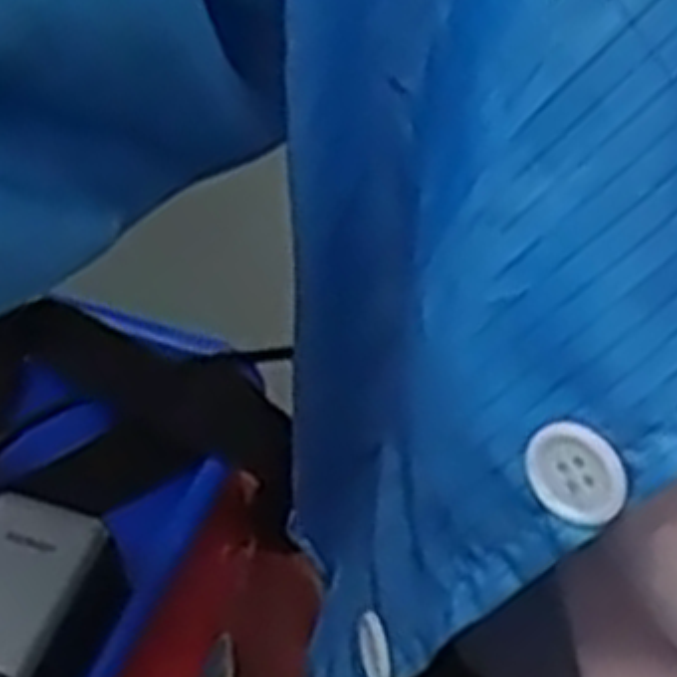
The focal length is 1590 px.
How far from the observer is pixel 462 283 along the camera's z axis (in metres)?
0.29

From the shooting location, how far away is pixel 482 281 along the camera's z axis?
283mm

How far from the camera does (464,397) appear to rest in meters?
0.30

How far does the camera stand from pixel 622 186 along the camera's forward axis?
0.834 feet

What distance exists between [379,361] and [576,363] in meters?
0.14

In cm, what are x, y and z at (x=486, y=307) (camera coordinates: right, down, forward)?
(2.7, -0.6, 28.4)

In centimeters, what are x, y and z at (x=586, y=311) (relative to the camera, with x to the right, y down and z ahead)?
(4.2, -0.5, 26.7)

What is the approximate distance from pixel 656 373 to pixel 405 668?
143 mm

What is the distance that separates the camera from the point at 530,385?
285mm

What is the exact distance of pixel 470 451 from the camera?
305 millimetres

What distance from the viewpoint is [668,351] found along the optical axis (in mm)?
265

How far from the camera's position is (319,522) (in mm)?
518

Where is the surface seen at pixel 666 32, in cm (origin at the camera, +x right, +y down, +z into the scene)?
(5.0, -4.7, 24.2)

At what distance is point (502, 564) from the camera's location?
0.32 meters
